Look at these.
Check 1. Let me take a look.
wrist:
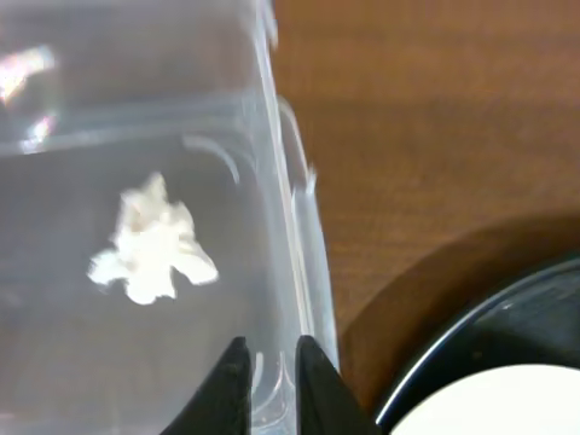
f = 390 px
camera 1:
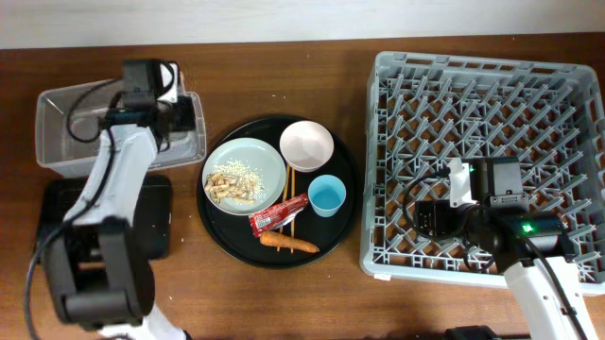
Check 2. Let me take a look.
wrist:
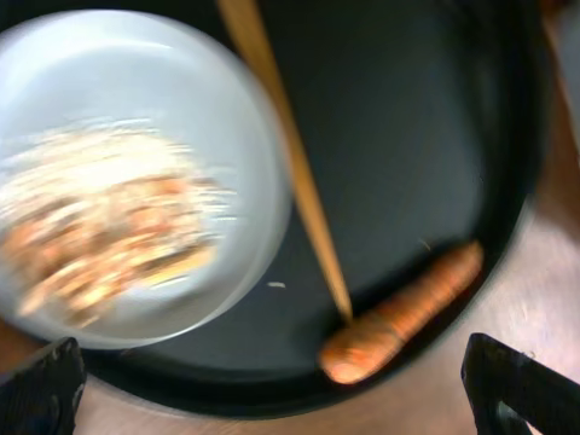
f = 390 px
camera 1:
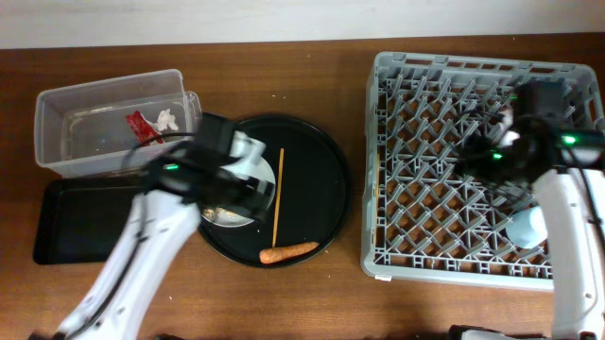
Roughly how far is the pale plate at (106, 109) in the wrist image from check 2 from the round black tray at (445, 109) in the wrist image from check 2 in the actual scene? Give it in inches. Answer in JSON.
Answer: {"answer_in": 8.3}
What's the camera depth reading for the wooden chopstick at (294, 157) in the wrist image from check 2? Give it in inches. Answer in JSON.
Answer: {"answer_in": 9.8}
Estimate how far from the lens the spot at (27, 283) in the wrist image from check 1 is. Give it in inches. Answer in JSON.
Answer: {"answer_in": 8.3}
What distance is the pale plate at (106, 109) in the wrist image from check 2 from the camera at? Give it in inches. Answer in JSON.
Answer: {"answer_in": 9.0}
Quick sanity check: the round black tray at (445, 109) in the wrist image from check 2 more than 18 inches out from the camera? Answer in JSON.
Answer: {"answer": false}
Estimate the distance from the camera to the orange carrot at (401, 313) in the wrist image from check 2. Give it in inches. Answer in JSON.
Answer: {"answer_in": 10.1}
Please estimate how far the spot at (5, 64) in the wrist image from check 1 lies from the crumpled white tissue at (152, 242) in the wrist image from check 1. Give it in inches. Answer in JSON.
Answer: {"answer_in": 5.7}
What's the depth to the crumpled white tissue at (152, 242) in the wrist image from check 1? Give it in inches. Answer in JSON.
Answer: {"answer_in": 8.3}
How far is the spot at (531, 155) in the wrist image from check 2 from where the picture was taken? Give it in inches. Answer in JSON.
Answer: {"answer_in": 10.6}
